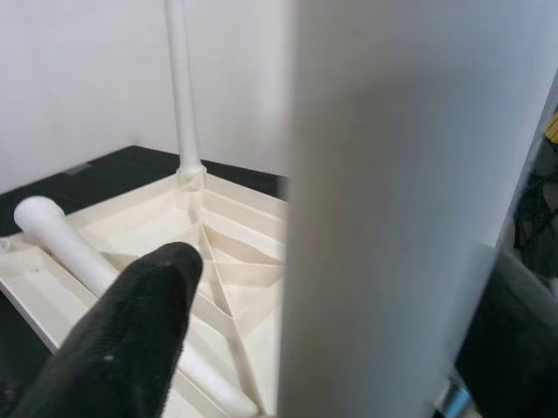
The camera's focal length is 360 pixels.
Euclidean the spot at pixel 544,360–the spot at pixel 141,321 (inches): 2.9
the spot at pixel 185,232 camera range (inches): 20.9
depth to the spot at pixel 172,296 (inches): 3.1
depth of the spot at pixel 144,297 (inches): 2.8
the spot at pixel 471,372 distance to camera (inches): 2.9
